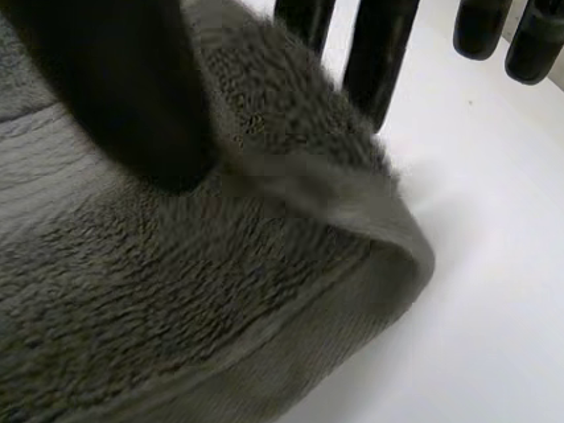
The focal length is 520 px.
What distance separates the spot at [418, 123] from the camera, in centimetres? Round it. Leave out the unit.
50
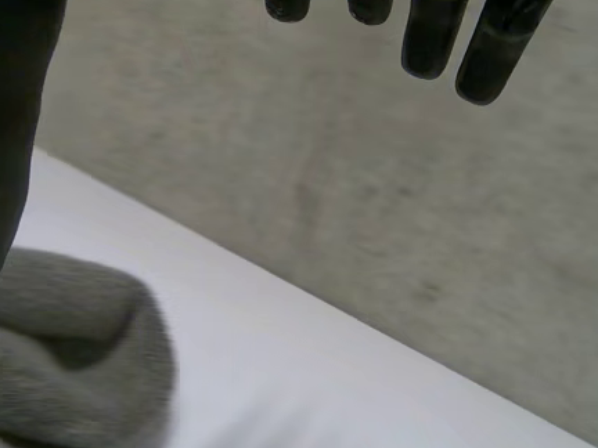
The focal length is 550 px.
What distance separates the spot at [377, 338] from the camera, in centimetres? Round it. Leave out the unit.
66
